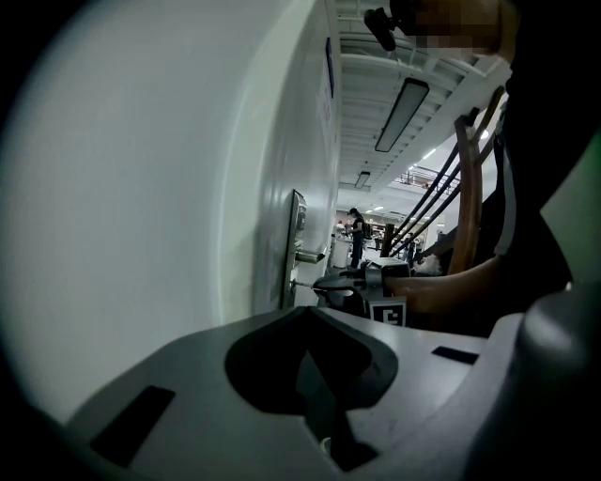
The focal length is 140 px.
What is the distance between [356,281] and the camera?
25.1cm

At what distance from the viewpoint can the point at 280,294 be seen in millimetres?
277

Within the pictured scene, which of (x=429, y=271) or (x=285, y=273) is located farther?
(x=429, y=271)

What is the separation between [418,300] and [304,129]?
385mm

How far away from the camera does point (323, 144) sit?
1.646 feet

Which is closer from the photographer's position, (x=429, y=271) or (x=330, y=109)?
(x=330, y=109)

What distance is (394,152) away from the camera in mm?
2121

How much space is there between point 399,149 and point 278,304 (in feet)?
9.731

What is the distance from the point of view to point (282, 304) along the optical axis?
0.939ft

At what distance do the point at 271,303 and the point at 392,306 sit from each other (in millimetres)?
188

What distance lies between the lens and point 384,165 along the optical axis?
2.748m

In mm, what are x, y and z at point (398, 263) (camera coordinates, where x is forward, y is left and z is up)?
(242, -183, -49)

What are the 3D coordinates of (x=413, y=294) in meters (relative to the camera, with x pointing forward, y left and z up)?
(0.183, -0.174, -0.090)

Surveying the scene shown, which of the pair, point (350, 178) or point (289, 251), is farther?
point (350, 178)

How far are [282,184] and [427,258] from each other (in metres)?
1.961

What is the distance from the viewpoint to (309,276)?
613 millimetres

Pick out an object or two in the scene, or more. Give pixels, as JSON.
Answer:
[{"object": "strip ceiling light", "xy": [401, 113]}, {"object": "distant standing person", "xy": [357, 229]}]

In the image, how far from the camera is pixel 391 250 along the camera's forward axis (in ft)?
8.613
